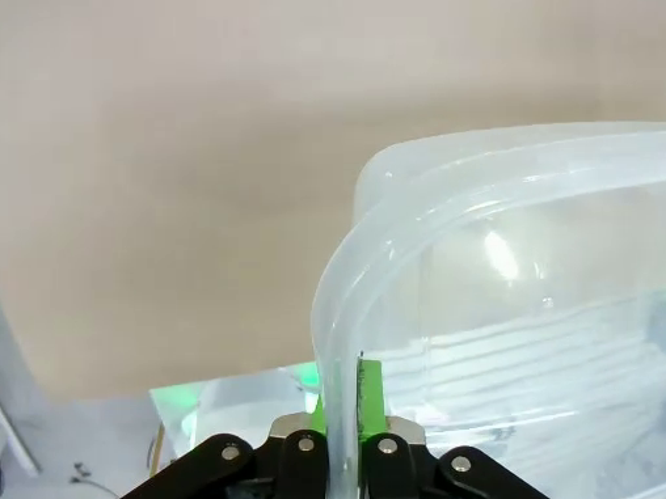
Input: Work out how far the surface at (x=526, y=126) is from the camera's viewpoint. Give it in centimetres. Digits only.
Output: 35.1
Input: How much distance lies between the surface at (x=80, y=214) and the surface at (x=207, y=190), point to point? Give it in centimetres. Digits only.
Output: 10.3
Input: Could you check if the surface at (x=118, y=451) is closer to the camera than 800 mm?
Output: No
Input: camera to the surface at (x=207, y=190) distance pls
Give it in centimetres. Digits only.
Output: 33.7
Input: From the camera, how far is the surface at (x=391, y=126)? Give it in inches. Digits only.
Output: 13.4
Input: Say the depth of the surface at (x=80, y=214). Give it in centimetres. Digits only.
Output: 32.7
